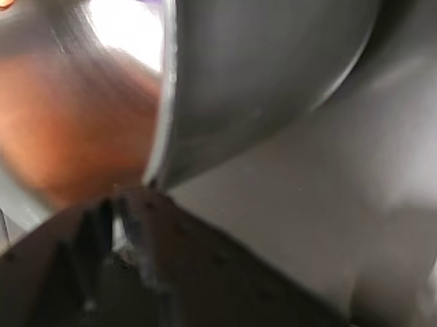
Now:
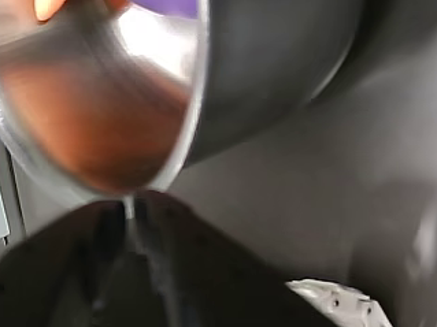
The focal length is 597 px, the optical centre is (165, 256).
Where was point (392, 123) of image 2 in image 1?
[410, 138]
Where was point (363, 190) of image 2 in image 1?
[372, 212]
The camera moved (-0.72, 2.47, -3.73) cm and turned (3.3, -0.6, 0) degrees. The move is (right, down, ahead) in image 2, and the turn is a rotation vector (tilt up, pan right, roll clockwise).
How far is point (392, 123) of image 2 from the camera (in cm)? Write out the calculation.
In image 1: (410, 138)
Lens distortion: too large to triangulate
Depth ≈ 22.4 cm
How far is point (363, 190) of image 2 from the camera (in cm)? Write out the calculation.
In image 1: (372, 212)
Lens distortion: too large to triangulate
Depth ≈ 25.1 cm
